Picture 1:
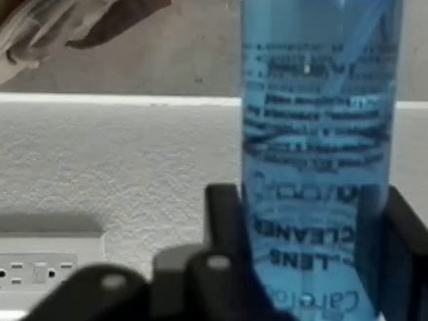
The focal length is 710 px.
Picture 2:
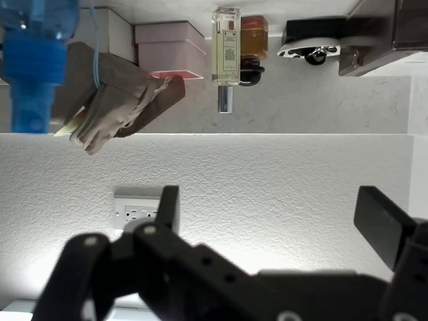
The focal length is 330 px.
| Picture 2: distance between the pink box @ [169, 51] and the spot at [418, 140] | 40.3 cm |
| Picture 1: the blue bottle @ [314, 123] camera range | 13.9 cm |
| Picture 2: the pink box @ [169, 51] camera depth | 43.3 cm |
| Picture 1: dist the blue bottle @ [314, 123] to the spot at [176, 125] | 49.7 cm |
